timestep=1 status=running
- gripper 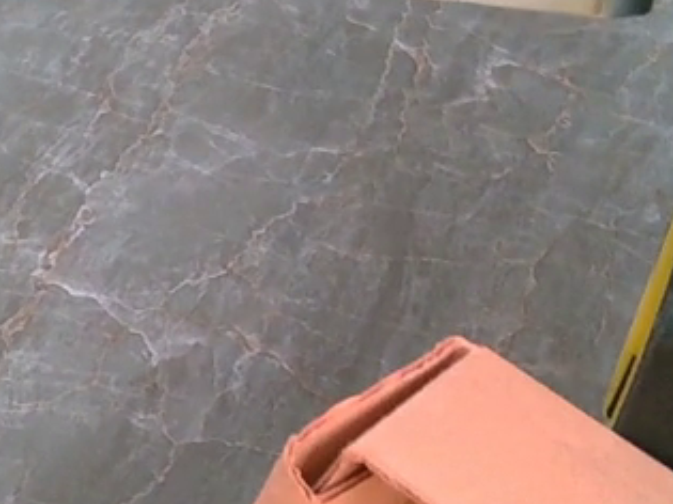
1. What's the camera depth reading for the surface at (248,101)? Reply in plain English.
Estimated at 266 millimetres.
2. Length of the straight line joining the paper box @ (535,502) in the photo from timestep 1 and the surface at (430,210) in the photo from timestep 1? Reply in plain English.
I'd say 167 millimetres.
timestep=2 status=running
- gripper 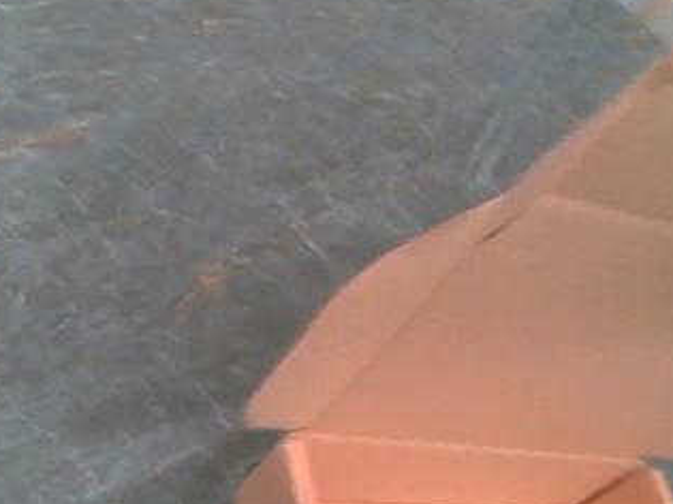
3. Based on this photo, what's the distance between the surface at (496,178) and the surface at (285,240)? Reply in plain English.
Just about 171 millimetres.
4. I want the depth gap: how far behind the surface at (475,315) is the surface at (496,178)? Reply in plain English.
About 307 millimetres.
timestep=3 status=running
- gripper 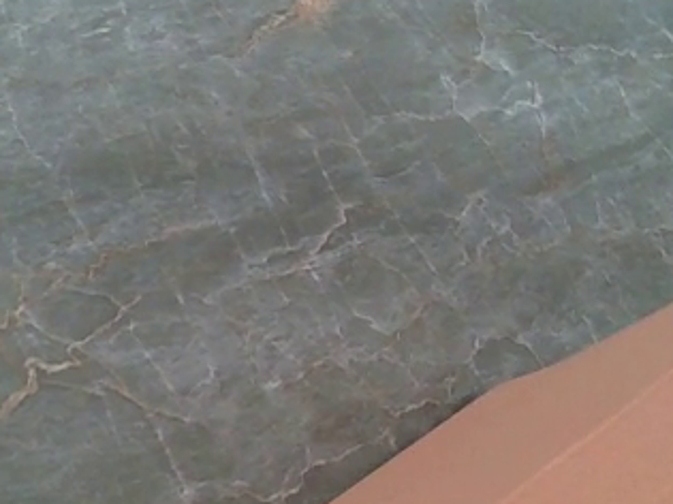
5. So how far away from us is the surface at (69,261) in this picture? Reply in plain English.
Somewhere near 230 millimetres.
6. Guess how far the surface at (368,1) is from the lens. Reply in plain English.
Around 297 millimetres.
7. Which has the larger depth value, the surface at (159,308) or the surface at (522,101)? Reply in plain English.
the surface at (522,101)
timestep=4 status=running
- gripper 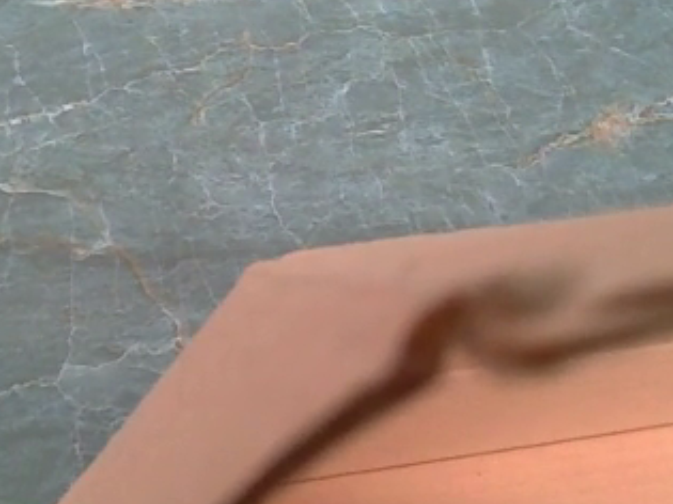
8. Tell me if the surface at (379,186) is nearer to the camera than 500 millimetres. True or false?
True
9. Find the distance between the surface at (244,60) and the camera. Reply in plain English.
269 millimetres.
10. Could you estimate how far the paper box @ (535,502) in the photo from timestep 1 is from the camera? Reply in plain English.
The depth is 82 millimetres.
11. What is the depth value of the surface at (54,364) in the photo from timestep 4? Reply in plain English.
The camera is 197 millimetres from the surface at (54,364) in the photo from timestep 4.
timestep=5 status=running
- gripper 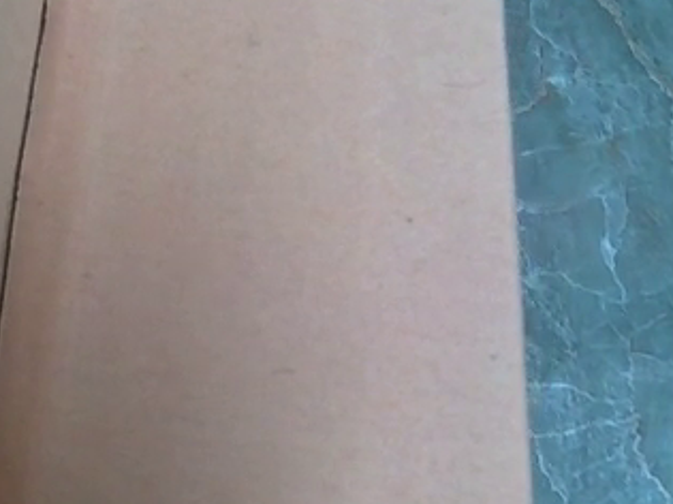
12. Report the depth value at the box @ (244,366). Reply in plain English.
Looks like 57 millimetres.
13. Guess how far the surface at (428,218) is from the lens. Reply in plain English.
Estimated at 64 millimetres.
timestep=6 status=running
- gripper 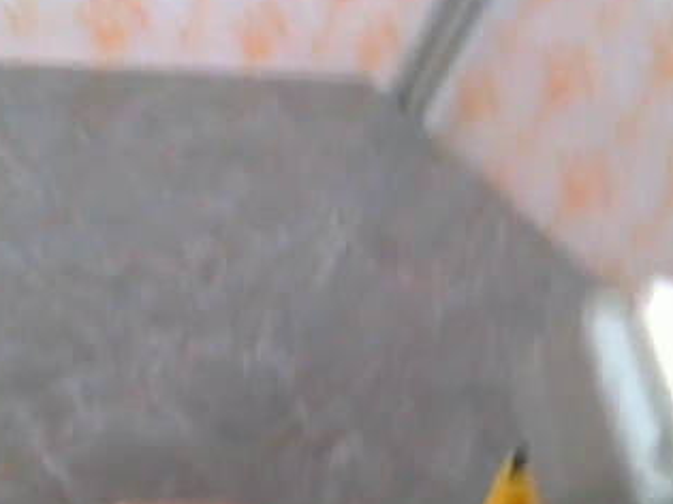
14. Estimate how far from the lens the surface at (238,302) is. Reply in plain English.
Approximately 477 millimetres.
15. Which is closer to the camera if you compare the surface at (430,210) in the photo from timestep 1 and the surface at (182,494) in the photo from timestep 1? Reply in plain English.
The surface at (182,494) in the photo from timestep 1 is closest.
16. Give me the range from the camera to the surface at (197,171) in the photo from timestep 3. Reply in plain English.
I'd say 253 millimetres.
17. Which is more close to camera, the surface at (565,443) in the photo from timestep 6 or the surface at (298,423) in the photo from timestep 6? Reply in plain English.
Going with the surface at (565,443) in the photo from timestep 6.
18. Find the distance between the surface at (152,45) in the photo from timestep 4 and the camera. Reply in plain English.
About 269 millimetres.
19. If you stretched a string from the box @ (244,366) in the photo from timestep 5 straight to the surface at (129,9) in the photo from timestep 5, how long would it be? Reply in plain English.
Estimated: 32 millimetres.
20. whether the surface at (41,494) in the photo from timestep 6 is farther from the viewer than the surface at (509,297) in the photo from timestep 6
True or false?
False
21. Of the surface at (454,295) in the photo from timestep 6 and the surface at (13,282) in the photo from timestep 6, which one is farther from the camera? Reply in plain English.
The surface at (454,295) in the photo from timestep 6, I'd say.
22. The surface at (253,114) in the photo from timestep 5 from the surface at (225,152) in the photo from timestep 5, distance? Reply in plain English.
I'd say 4 millimetres.
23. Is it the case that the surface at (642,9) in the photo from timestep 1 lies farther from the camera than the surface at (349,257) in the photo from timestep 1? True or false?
False
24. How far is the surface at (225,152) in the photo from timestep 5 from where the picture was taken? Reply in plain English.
I'd say 65 millimetres.
